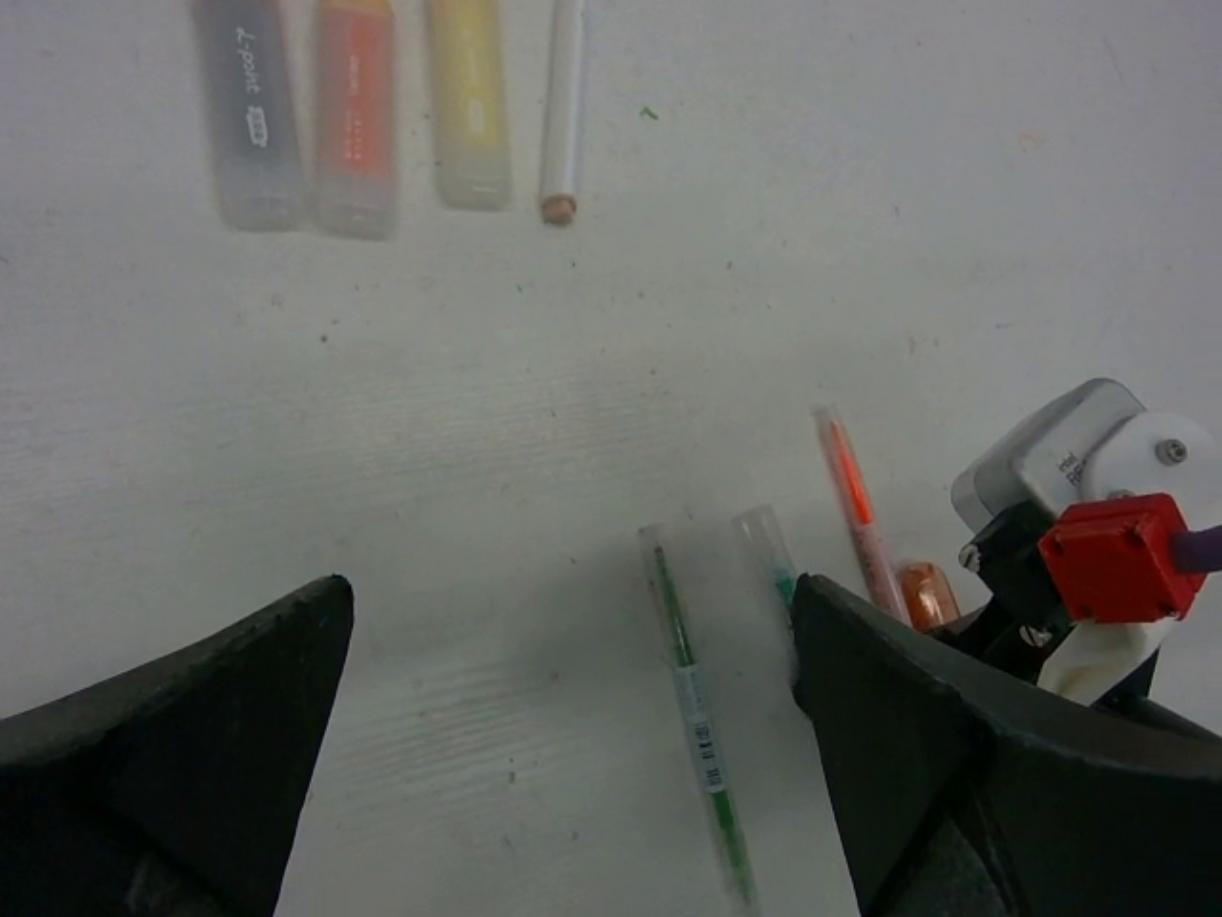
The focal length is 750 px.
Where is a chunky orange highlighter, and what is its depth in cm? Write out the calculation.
Pixel: (371, 106)
Opposite edges: (317, 119), (394, 119)
Size in the image = 394 - 317 = 77 px
Real size ~ 2.5 cm
Distance = focal length * real size / size in the image = 750 * 2.5 / 77 = 24.4 cm
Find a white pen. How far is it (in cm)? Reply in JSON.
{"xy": [562, 138], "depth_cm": 28.1}
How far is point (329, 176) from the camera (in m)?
0.239
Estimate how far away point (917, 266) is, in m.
0.351
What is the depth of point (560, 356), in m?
0.275
